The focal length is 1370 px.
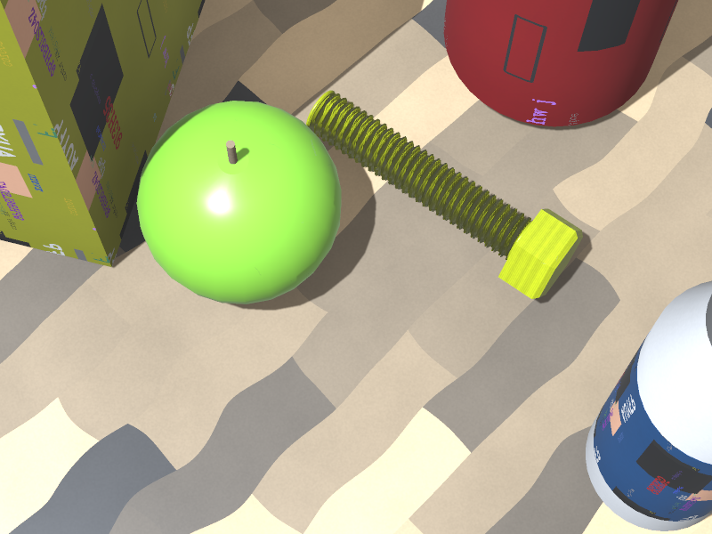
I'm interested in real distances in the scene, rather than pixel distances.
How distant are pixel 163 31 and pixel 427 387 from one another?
13.9 centimetres

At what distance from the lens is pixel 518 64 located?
16.65 inches

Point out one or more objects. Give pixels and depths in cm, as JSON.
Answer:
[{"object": "bolt", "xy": [451, 196], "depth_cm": 42.8}]

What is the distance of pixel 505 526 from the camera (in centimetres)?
40.9

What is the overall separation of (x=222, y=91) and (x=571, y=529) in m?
0.184

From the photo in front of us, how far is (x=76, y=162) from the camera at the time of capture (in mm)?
376

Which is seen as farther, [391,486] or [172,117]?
[172,117]

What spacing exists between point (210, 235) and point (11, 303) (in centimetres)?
8.4

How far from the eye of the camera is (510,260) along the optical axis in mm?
420

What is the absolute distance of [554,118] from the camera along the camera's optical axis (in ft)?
1.468

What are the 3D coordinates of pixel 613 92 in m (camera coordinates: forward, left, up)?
(0.439, -0.083, 0.056)

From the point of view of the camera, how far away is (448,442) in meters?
0.418

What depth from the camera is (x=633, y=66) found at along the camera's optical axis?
1.409 feet

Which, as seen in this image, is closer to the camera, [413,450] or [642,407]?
[642,407]

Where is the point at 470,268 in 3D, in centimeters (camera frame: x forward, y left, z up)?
(44.0, -3.7, 0.0)

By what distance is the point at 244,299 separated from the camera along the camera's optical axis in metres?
0.407

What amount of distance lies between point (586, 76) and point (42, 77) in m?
0.173

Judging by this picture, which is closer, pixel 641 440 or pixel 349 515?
pixel 641 440
